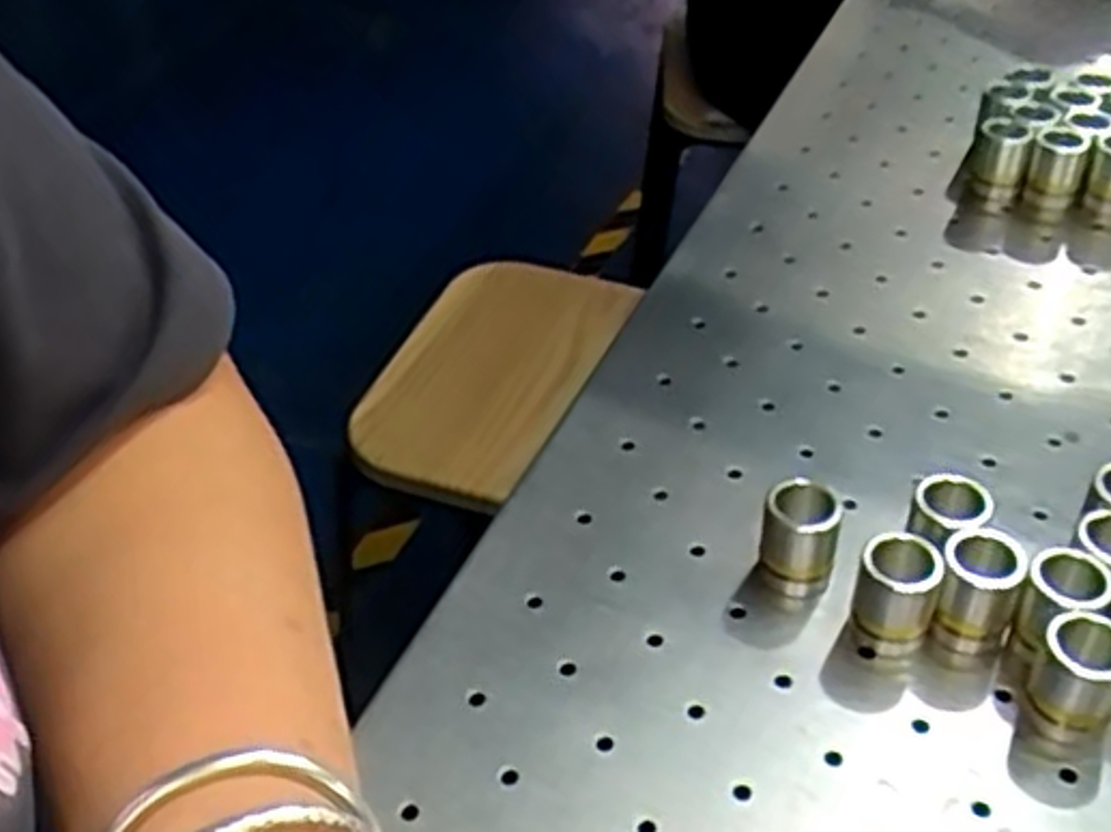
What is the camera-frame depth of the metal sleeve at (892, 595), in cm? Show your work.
Edges: (897, 532), (897, 659)
Physical size parallel to the image plane: about 3.7 cm
Size in the image = 659 - 532 = 127 px
Focal length: about 1240 px
Depth = focal length * physical size / size in the image = 1240 * 3.7 / 127 = 36.1 cm
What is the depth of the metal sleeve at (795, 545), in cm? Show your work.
Edges: (801, 477), (801, 598)
Physical size parallel to the image plane: about 3.6 cm
Size in the image = 598 - 477 = 121 px
Depth = focal length * physical size / size in the image = 1240 * 3.6 / 121 = 36.9 cm
